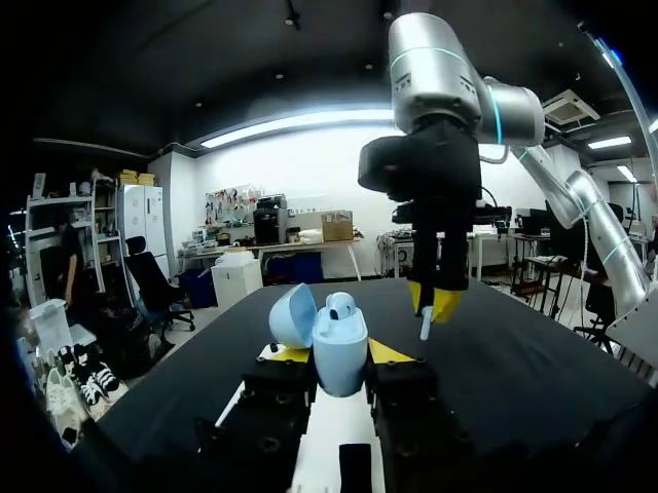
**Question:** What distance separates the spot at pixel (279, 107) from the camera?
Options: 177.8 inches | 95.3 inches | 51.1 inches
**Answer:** 95.3 inches

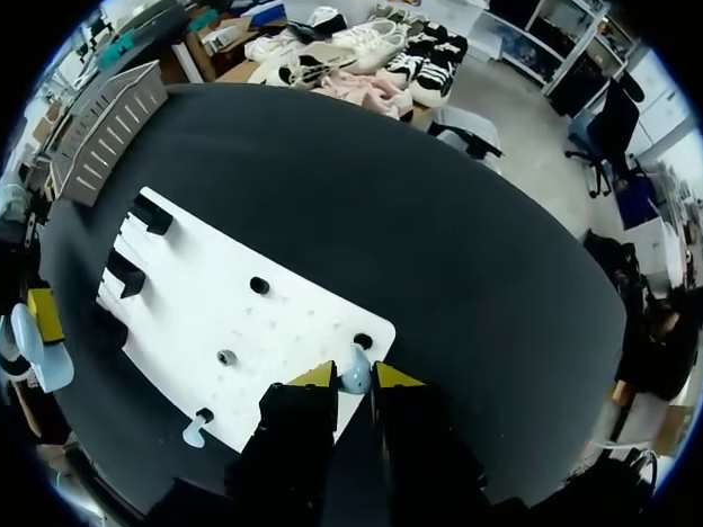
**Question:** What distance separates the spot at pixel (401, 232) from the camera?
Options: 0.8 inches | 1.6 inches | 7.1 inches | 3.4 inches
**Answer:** 7.1 inches

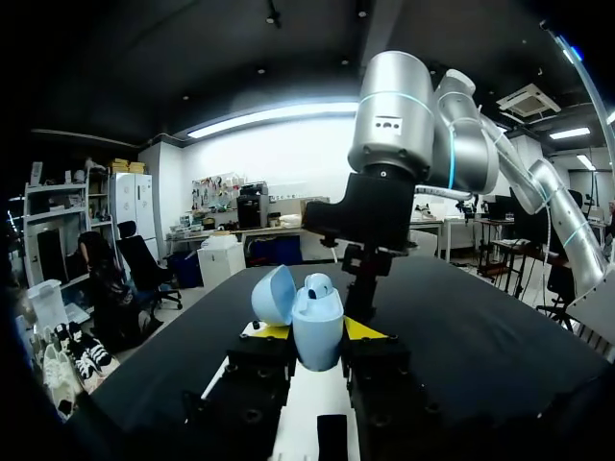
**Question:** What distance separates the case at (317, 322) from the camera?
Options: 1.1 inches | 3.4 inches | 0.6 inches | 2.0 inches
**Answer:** 3.4 inches

